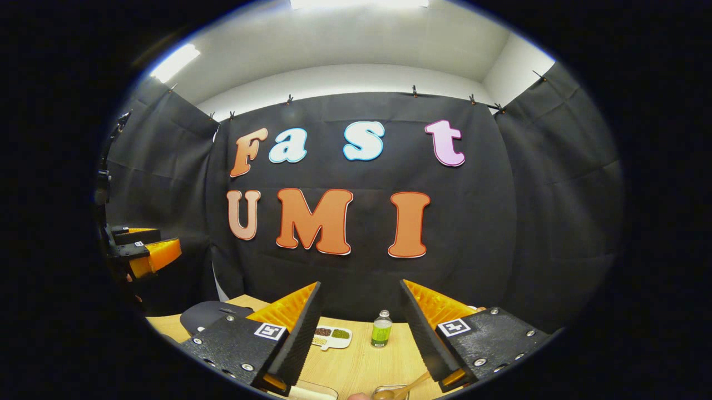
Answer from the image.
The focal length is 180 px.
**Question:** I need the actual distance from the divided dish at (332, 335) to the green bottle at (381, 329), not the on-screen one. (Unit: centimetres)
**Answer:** 22.4 centimetres

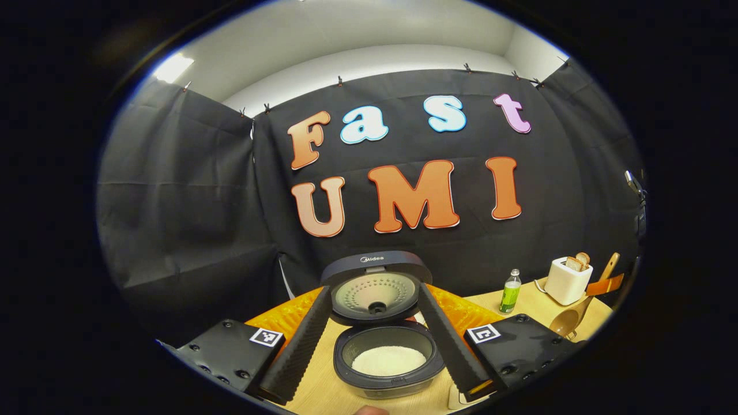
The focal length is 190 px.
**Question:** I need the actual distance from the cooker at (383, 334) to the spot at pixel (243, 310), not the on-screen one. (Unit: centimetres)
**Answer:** 72.7 centimetres

